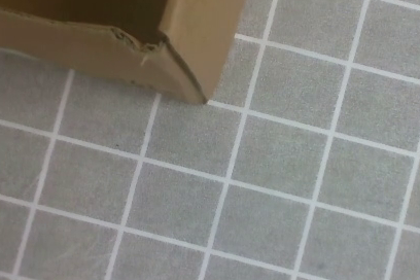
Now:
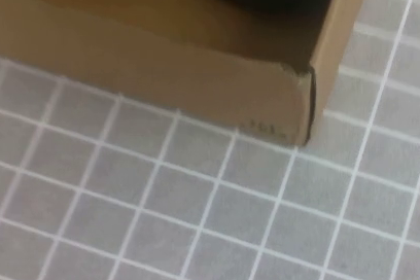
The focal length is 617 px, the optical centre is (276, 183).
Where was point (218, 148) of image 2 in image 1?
[137, 110]
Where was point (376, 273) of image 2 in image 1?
[365, 272]
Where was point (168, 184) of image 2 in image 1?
[70, 167]
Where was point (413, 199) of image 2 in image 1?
[413, 166]
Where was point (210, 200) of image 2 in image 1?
[132, 186]
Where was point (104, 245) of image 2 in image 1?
out of view
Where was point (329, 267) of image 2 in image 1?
[302, 269]
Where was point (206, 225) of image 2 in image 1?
[130, 223]
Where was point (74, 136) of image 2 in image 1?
out of view
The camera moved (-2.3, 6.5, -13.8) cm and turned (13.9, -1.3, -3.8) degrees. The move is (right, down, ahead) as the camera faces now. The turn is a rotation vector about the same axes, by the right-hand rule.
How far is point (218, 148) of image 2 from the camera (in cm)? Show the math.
Same point in image 1: (137, 110)
Lens distortion: small
Without the rotation = (137, 110) rotated by (-13.9, 1.3, 3.8) degrees = (152, 252)
Parallax in y = 252 - 148 = 104 px
Pixels from centre = 252 - 183 = 69 px
Depth = (focal length * move down - pixels from centre * move ahead) / parallax = (617 * 6.5 - 69 * (-13.8)) / 104 = (4010.5 - (-952.2)) / 104 = 4962.7 / 104 = 47.7 cm
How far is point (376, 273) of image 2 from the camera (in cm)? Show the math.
Same point in image 1: (365, 272)
Lens distortion: small
Without the rotation = (365, 272) rotated by (-13.9, 1.3, 3.8) degrees = (374, 441)
Parallax in y = 441 - 273 = 168 px
Pixels from centre = 441 - 183 = 258 px
Depth = (focal length * move down - pixels from centre * move ahead) / parallax = (617 * 6.5 - 258 * (-13.8)) / 168 = (4010.5 - (-3560.4)) / 168 = 7570.9 / 168 = 45.1 cm
